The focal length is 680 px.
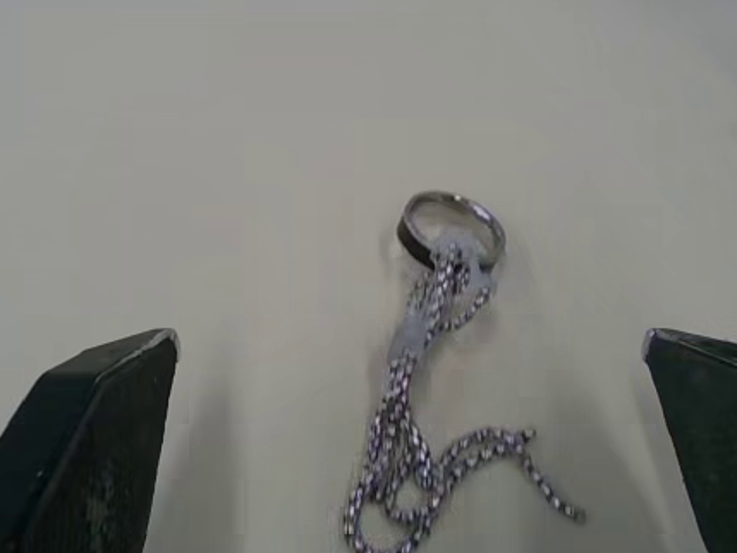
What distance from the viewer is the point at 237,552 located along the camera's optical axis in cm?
10.4

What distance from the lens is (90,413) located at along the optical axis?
2.72 inches

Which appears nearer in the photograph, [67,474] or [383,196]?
[67,474]

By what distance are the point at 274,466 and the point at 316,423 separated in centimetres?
1.1

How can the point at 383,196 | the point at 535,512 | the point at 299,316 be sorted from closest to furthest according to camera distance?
the point at 535,512
the point at 299,316
the point at 383,196

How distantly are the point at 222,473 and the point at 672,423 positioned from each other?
0.232 ft

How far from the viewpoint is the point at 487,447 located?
11.5cm

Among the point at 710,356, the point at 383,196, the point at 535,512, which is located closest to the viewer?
the point at 710,356

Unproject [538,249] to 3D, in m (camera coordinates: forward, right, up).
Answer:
(0.149, 0.037, 0.006)

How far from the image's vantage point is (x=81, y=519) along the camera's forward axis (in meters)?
0.07

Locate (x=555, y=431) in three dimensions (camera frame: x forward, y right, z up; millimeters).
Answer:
(118, 33, -27)

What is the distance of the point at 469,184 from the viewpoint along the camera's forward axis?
6.44 inches

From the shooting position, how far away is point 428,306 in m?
0.13

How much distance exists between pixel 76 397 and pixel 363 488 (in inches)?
2.06

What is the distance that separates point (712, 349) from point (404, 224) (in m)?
0.07

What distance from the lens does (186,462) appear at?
0.377 feet

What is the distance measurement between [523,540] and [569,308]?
0.05 metres

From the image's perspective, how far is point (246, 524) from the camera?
10.7cm

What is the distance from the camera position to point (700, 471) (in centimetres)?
8.7

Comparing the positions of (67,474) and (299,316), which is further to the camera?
(299,316)

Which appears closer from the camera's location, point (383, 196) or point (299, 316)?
point (299, 316)

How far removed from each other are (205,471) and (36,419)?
50 millimetres

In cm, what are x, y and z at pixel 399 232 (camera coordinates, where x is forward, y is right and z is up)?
(14.1, 0.6, 0.9)
